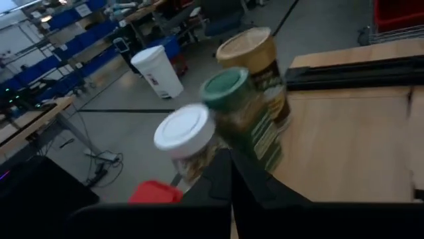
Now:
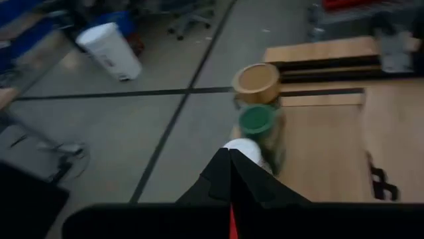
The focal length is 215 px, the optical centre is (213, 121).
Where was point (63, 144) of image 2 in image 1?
[105, 152]
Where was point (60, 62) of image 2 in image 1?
[117, 81]
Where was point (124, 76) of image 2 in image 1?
[166, 94]
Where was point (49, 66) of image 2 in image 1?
[108, 84]
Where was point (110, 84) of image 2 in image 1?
[154, 101]
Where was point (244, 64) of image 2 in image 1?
hidden
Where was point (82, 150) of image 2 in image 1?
[118, 159]
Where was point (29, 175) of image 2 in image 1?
[67, 175]
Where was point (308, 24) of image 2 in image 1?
hidden
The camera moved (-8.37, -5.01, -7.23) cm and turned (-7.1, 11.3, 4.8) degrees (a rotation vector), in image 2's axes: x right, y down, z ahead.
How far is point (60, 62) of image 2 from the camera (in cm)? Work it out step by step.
In image 1: (117, 81)
Lens distortion: small
Corrected for the turn = (117, 81) rotated by (7.1, -11.3, -4.8) degrees = (51, 57)
Parallax in x = 51 - 60 = -9 px, too small to triangulate
Depth ≈ 395.3 cm
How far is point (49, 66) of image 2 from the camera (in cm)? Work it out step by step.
In image 1: (108, 84)
Lens distortion: small
Corrected for the turn = (108, 84) rotated by (7.1, -11.3, -4.8) degrees = (40, 61)
Parallax in x = 40 - 49 = -9 px, too small to triangulate
Depth ≈ 398.2 cm
